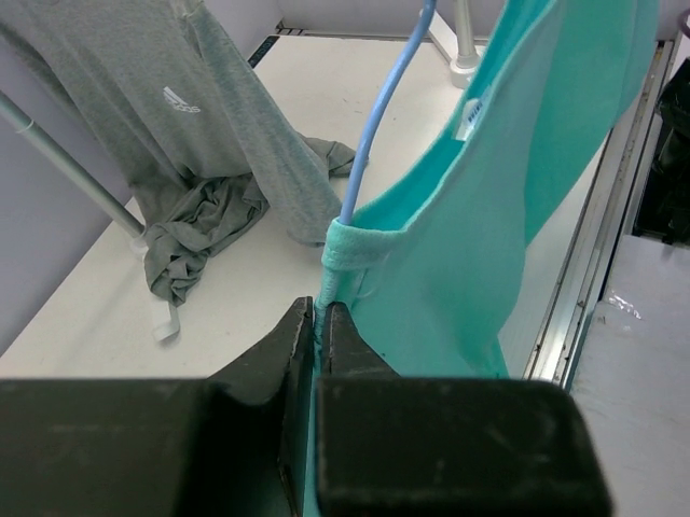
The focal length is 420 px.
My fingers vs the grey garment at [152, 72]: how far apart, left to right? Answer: left: 0.188 m
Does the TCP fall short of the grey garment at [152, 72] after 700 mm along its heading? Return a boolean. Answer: false
